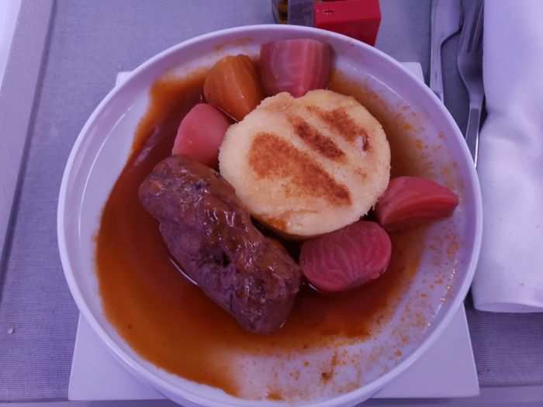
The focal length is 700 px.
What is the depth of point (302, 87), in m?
0.392
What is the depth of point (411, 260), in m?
0.368
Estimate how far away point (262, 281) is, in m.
0.332
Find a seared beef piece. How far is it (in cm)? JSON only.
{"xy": [221, 243], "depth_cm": 33.8}
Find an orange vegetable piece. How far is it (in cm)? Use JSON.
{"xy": [233, 86], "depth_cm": 38.9}
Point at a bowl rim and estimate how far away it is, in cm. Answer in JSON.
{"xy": [202, 399], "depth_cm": 32.2}
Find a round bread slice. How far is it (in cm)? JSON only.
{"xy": [307, 163], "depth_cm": 36.9}
